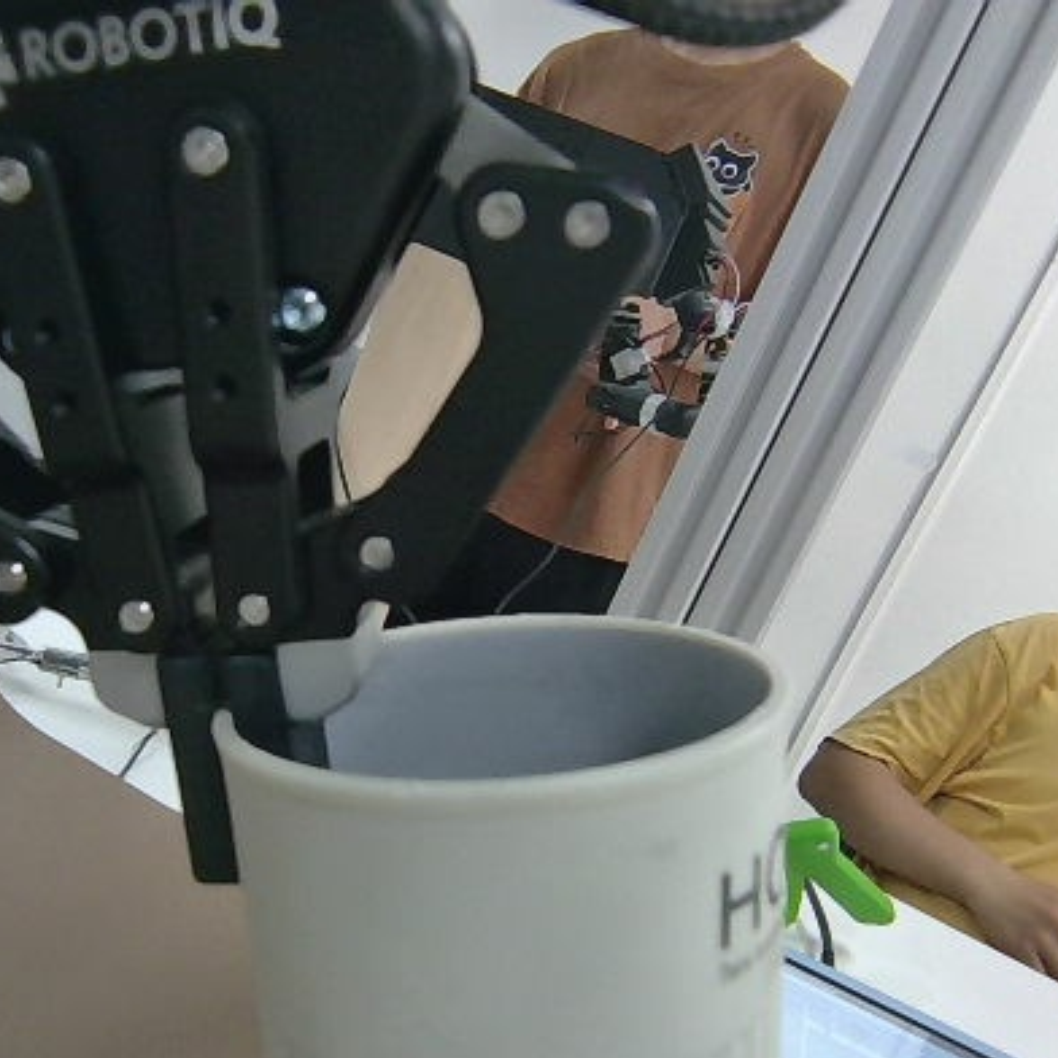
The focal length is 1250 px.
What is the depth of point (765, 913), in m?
0.15
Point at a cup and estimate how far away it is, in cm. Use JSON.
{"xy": [514, 910], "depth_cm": 13.9}
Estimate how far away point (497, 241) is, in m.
0.15
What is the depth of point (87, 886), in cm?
57.9
